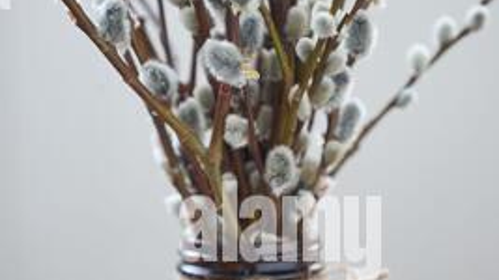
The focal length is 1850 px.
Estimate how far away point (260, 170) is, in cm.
64.5
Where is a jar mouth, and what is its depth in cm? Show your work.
Pixel: (253, 267)
Edge pixels: (178, 264), (320, 264)
Size in pixels = 320 - 178 = 142 px
Physical size ~ 5.0 cm
Distance from the camera = focal length * physical size / size in pixels = 1850 * 5.0 / 142 = 65.1 cm
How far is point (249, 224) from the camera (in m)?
0.65
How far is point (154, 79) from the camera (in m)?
0.62
